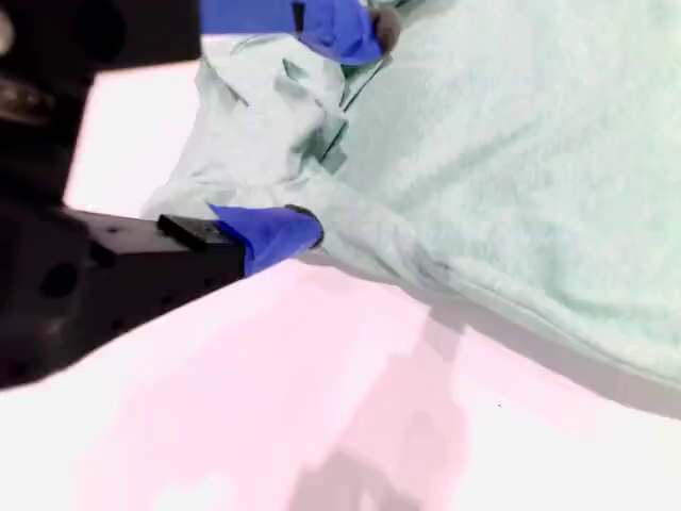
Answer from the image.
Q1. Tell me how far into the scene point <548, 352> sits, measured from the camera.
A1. 0.136 meters

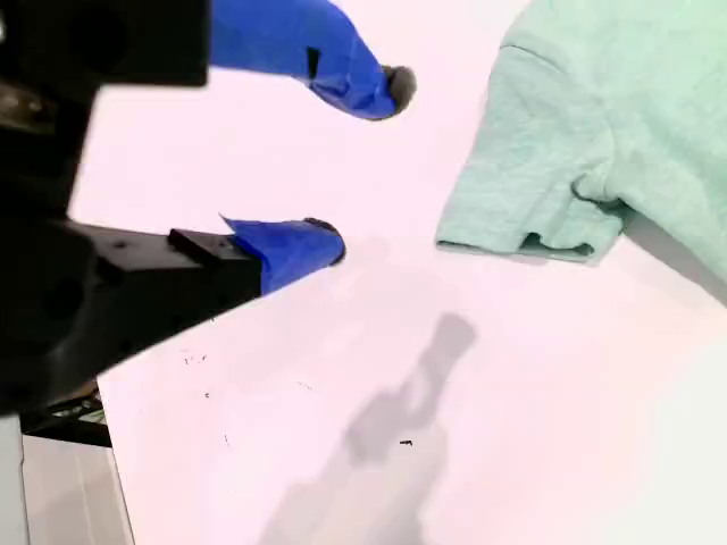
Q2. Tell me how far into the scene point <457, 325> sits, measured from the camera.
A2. 0.176 meters

